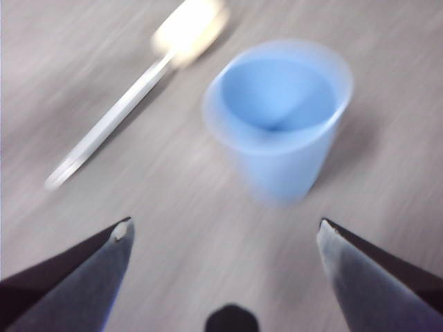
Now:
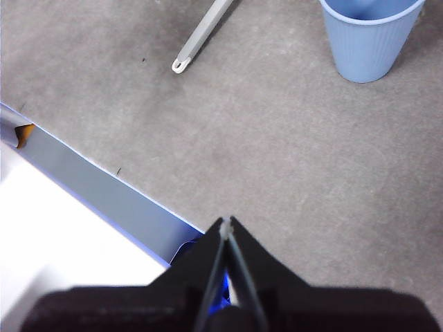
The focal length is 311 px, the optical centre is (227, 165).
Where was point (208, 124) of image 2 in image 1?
hidden
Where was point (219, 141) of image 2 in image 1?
hidden
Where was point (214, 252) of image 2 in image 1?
on the gripper
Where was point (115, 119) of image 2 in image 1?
out of view
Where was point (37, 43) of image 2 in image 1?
out of view
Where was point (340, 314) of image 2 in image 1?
on the gripper
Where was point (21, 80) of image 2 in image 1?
out of view
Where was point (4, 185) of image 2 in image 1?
out of view
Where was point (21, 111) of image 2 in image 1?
out of view
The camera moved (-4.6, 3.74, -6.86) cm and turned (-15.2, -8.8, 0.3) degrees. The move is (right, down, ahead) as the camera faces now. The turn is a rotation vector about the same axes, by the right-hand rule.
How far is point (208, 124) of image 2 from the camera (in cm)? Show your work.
Match in image 1: hidden, so can't triangulate
Estimated depth ≈ 36.4 cm
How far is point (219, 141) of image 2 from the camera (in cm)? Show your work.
Match in image 1: hidden, so can't triangulate
Estimated depth ≈ 35.3 cm
